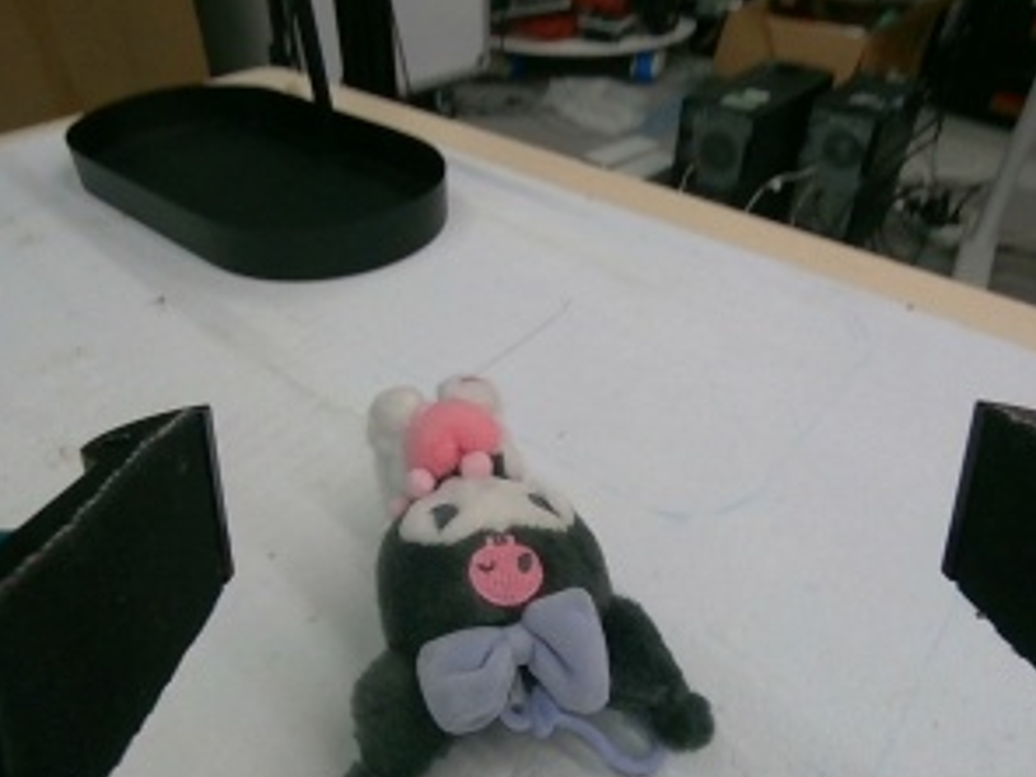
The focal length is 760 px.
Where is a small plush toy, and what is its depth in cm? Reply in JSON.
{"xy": [523, 649], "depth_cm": 18.4}
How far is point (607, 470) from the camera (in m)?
0.292
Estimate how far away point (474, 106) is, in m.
2.582
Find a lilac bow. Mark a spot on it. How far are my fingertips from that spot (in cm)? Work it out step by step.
Where the fingertips would meet: at (565, 445), depth: about 11.2 cm
Lilac bow: at (470, 659), depth: about 18.0 cm
Ahead = object depth - fingertip depth = 18.0 - 11.2 = 6.8 cm
Right of the fingertips: about -1.7 cm
Down from the fingertips: about 5.5 cm
Total distance = sqrt(ahead^2 + right^2 + down^2) = sqrt(6.8^2 + (-1.7)^2 + 5.5^2) = 8.9 cm
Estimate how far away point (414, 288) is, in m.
0.399
